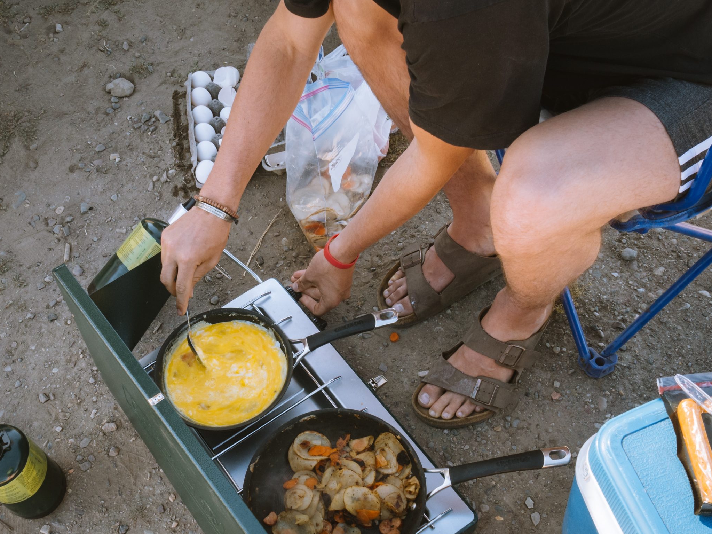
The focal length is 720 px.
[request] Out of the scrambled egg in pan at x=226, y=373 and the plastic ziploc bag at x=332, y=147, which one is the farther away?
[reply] The plastic ziploc bag.
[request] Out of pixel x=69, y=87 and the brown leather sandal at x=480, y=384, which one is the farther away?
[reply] Pixel x=69, y=87.
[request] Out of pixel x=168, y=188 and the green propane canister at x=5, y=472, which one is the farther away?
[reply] Pixel x=168, y=188.
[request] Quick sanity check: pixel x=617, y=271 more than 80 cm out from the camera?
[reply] Yep.
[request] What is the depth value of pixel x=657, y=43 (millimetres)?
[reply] 749 mm.
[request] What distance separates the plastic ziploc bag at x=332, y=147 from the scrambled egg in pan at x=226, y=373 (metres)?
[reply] 0.451 m.
